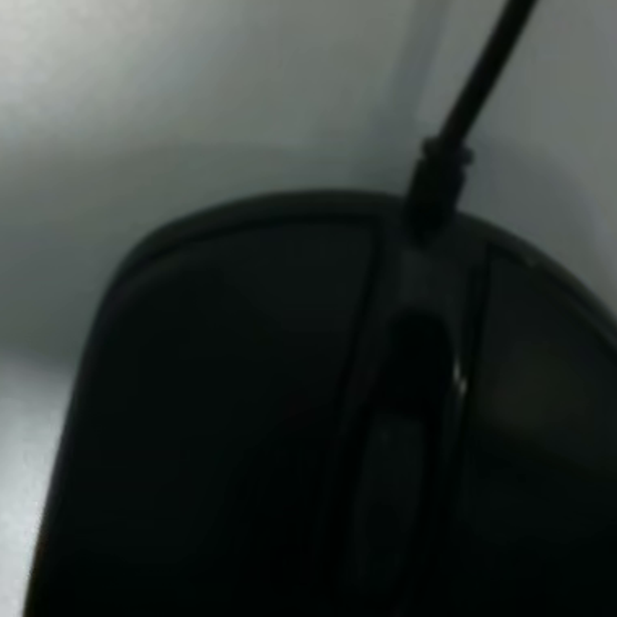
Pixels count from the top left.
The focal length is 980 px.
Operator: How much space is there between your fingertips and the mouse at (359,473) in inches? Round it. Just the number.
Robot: 1
